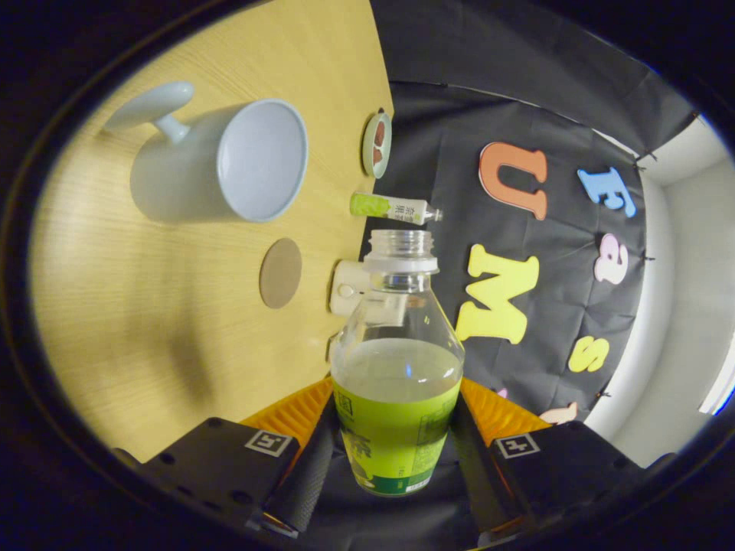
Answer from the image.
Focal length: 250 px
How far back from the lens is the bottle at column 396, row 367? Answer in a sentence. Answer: That's 0.095m.
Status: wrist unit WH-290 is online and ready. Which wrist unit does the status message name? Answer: Wrist unit WH-290
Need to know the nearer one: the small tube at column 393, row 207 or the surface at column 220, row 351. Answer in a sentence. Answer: It looks like the surface at column 220, row 351 is nearer.
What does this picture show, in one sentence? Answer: It shows a gripper holding a green-labelled plastic bottle near a wooden table, with colourful letters on a black cloth in the background.
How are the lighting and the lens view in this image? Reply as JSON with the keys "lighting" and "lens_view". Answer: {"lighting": "bright indoor light", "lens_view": "wide fisheye view with dark, curved edges"}
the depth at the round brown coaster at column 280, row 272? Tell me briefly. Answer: Roughly 0.351m.
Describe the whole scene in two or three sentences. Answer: A gripper with black and orange fingers holds an open clear plastic bottle with a green label, partly filled with liquid. Nearby is a light wooden table with a pale mug, a round brown disc and a few other small items. Behind it, colourful letters are fixed to a black cloth, with a pale wall beyond.
